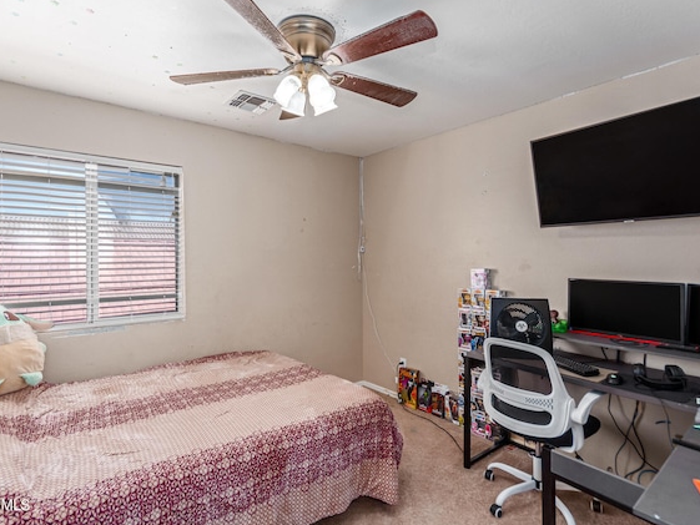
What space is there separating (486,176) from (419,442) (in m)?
2.14

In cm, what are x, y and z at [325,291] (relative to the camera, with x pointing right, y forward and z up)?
(-26, 385, -29)

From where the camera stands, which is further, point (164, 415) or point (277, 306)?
point (277, 306)

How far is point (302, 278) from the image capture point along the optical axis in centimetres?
369

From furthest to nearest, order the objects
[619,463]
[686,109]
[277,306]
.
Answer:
[277,306], [619,463], [686,109]

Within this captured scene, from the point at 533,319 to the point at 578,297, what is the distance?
0.40 m

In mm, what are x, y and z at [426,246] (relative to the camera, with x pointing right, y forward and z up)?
(698, 3481, 150)

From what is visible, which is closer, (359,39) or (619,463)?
(359,39)

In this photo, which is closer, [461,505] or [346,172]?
[461,505]

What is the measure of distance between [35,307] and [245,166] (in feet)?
5.98

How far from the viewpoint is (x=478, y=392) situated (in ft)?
9.96

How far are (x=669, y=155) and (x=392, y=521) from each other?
8.00 feet

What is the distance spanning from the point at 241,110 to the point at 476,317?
2394mm

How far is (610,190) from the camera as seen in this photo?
2.26 meters

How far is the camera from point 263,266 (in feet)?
11.2

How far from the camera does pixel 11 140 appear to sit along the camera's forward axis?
2.30 metres

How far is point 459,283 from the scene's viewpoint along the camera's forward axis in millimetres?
3209

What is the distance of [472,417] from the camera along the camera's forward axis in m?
3.05

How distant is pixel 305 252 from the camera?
371cm

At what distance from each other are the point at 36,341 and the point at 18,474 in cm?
115

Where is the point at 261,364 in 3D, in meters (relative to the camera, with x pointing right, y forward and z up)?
(-0.67, 2.83, -0.77)

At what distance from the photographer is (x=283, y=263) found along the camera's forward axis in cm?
356

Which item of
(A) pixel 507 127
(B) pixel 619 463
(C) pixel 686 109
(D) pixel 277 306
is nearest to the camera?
(C) pixel 686 109
